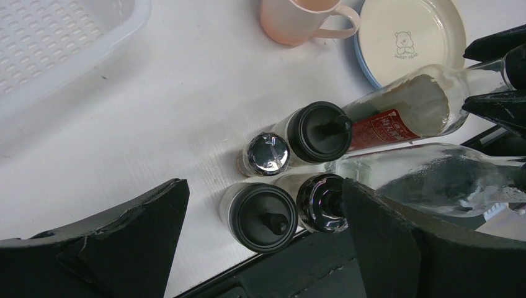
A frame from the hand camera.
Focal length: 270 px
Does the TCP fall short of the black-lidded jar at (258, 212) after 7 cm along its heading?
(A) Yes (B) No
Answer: B
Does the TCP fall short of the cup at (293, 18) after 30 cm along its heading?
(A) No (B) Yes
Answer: A
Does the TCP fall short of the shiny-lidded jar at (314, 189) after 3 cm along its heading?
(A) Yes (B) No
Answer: A
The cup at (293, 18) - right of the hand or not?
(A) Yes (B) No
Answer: A
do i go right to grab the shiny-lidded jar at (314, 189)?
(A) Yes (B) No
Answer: A
